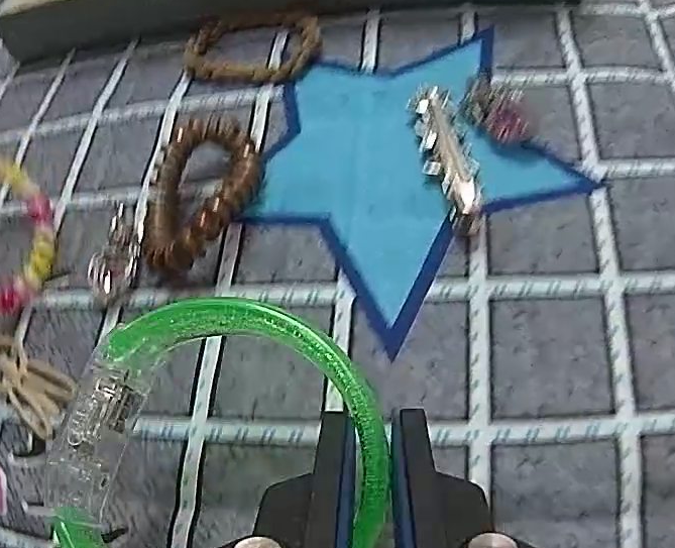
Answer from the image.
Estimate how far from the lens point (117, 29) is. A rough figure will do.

271 mm or so.

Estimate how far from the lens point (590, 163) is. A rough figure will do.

190 mm or so.

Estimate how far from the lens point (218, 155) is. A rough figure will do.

224 mm or so.

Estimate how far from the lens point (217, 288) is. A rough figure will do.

194 mm or so.

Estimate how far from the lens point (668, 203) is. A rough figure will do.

177 mm or so.

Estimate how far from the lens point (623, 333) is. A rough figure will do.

160 mm or so.

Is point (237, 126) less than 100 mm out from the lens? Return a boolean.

false

